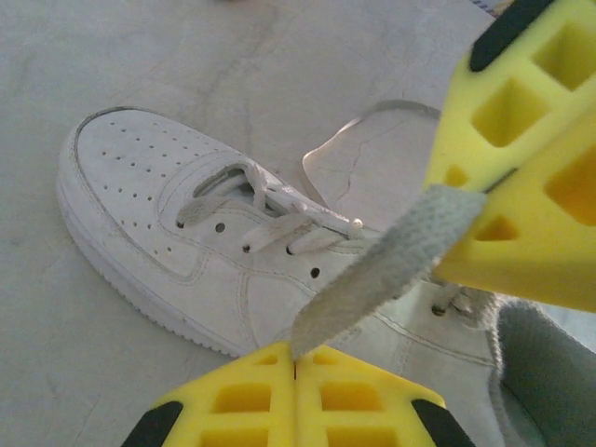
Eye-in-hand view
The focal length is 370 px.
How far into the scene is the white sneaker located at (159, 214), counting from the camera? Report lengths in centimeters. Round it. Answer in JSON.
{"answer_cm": 14}
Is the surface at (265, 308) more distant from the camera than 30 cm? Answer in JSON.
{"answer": false}
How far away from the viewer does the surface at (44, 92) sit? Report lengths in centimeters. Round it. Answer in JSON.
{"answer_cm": 22}
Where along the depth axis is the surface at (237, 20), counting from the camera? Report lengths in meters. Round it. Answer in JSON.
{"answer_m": 0.32}
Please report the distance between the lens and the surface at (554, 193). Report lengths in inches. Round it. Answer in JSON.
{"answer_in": 2}
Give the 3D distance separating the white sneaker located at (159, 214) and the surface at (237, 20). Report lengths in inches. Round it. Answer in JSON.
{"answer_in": 10}
